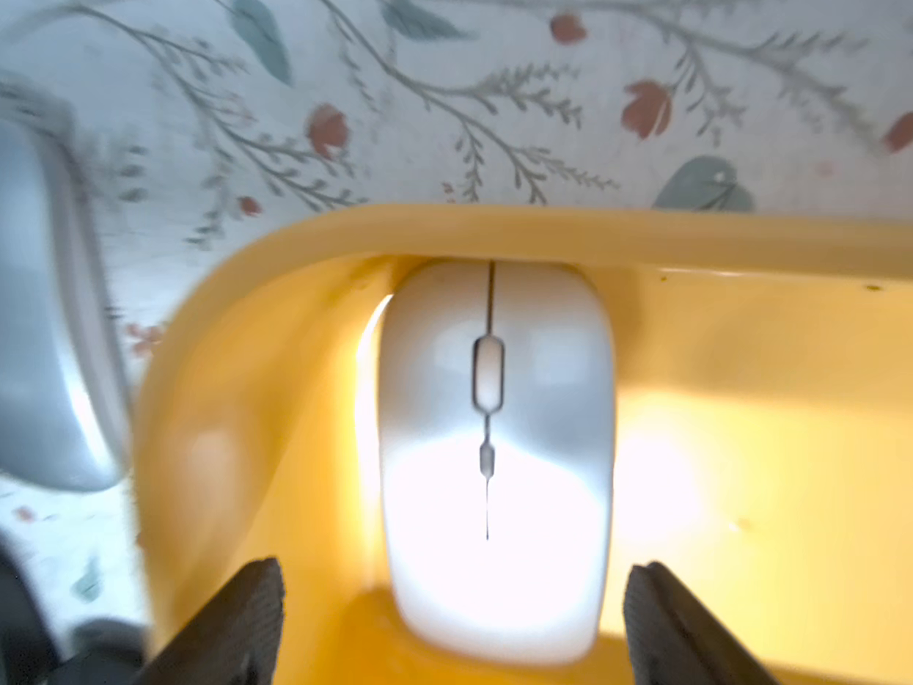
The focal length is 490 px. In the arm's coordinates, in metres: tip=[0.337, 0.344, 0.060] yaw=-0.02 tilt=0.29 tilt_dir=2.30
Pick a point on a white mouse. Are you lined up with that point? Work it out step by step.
White mouse: pixel (496, 383)
Spot straight below the gripper: (480, 510)
Gap right in the image ≈ 0.002 m
Gap up in the image ≈ 0.029 m
Image right, in the arm's axes = (cos(yaw), sin(yaw)) = (cos(-0.02), sin(-0.02)) = (1.000, -0.020)
Image up, in the arm's axes = (-sin(yaw), cos(yaw)) = (0.020, 1.000)
Move = gap right × image right + gap up × image up = 0.002 × (1.000, -0.020) + 0.029 × (0.020, 1.000) = (0.003, 0.029) m
New position = tip + move = (0.337, 0.344) + (0.003, 0.029) = (0.340, 0.373) m
Distance to move = √(0.003² + 0.029²) = 0.029 m
Lined up (within 0.02 m)? 0.029 ≥ 0.02, so no
